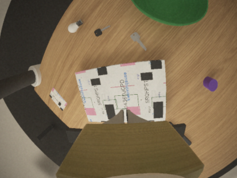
Depth estimate for the bowl at pixel (170,2), please. [meters] Answer: 0.179 m
Depth estimate for the book at pixel (124,90), please. [meters] Answer: 0.257 m
Depth estimate for the cylinder at pixel (210,83), please. [meters] Answer: 0.192 m
Depth estimate for the card at pixel (58,99), please. [meters] Answer: 0.360 m
Depth estimate for the bulb at pixel (75,26), please. [meters] Answer: 0.237 m
Depth estimate for the key at pixel (137,39), please. [meters] Answer: 0.233 m
From where this photo was taken, how far away is the spot at pixel (110,114) (meters)? Answer: 0.289 m
